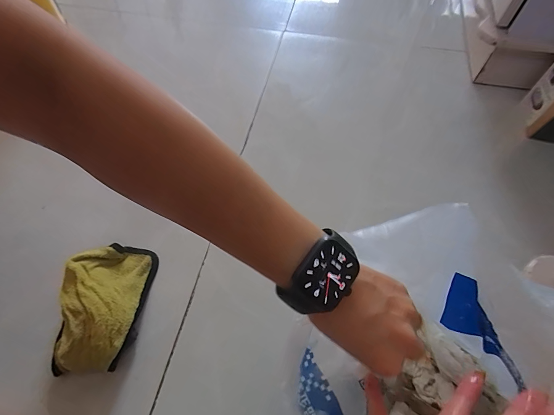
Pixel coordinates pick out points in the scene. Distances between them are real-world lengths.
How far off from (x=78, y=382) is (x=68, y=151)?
304mm

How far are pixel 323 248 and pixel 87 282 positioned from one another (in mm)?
309

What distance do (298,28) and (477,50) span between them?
1.191 feet

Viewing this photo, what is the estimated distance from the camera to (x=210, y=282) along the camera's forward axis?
421mm

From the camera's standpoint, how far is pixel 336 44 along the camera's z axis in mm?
658

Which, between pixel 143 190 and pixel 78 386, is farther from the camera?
pixel 78 386

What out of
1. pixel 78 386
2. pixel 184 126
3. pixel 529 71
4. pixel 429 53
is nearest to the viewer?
pixel 184 126

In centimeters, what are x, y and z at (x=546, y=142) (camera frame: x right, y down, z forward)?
(45.7, -11.0, 51.9)

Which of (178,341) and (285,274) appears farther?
(178,341)

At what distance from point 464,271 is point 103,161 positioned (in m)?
0.320

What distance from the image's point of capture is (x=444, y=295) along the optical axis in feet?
1.021

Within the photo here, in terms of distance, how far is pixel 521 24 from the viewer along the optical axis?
1.576ft

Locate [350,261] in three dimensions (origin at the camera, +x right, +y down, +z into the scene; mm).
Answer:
(51, 38, 215)

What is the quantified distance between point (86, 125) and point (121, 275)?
0.270 m

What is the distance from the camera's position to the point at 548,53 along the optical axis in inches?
19.59

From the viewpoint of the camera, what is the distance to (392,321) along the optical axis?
217 mm

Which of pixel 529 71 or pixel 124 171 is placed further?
pixel 529 71

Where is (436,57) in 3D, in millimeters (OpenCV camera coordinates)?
(331, -313, 635)

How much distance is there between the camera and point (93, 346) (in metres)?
0.336

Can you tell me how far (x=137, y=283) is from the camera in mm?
401

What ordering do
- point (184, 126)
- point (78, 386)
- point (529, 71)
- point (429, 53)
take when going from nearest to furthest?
1. point (184, 126)
2. point (78, 386)
3. point (529, 71)
4. point (429, 53)

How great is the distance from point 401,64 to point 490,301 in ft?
1.820

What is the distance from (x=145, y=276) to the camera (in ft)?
1.354
